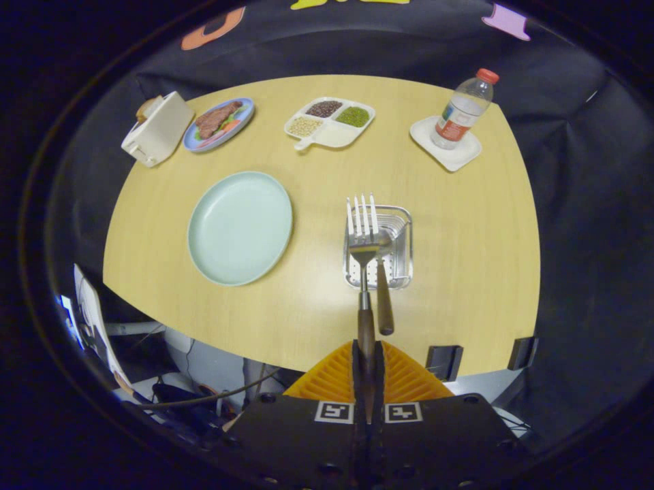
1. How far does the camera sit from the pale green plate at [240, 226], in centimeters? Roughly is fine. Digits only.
36
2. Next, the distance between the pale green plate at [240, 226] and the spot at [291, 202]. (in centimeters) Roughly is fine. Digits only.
10
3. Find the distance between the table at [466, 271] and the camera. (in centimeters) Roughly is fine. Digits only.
30
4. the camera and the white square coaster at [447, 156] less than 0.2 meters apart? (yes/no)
No.
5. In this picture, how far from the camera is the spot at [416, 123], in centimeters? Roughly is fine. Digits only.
36
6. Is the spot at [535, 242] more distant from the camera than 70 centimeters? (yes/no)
No.
